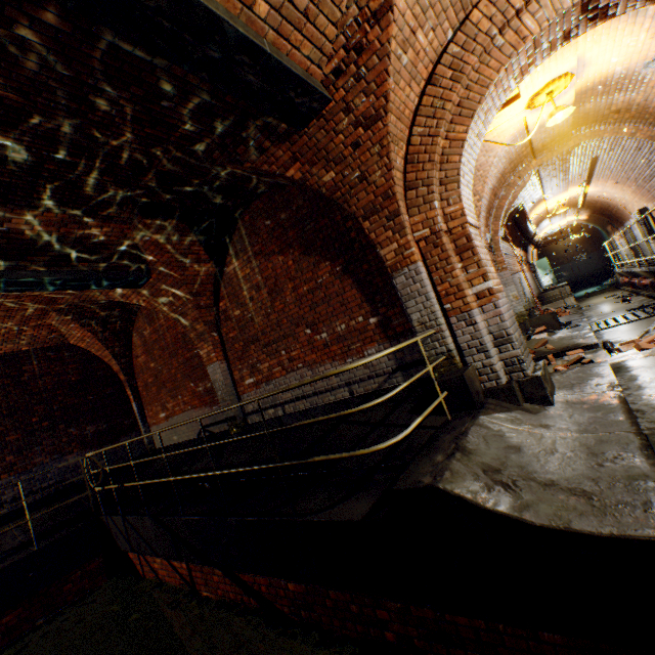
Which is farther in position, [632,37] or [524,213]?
[524,213]

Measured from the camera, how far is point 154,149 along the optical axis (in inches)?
167

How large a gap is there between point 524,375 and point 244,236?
5.44 metres

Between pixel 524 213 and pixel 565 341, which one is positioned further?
pixel 524 213

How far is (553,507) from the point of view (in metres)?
2.20

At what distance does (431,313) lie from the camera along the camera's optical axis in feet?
14.6

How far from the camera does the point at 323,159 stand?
4.44 meters

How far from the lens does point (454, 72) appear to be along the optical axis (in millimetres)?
3959

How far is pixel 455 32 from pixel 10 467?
12.1m

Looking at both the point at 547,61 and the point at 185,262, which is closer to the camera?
the point at 547,61

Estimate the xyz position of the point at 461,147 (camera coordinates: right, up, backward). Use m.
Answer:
(1.70, 2.29, -4.17)

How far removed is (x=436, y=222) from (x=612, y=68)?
194 inches

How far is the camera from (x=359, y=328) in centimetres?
535

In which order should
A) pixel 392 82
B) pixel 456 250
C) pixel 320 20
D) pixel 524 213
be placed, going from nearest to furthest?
pixel 320 20, pixel 392 82, pixel 456 250, pixel 524 213

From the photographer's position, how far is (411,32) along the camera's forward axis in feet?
11.6

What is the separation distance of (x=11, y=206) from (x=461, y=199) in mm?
5846

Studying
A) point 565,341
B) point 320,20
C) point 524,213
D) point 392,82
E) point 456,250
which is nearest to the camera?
point 320,20

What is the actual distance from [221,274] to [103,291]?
2662 mm

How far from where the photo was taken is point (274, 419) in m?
6.68

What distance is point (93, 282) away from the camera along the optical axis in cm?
614

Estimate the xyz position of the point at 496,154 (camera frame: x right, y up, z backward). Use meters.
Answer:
(3.77, 3.86, -7.29)

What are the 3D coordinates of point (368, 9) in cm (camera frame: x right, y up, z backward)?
(41, 312, -321)

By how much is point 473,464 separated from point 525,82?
608cm
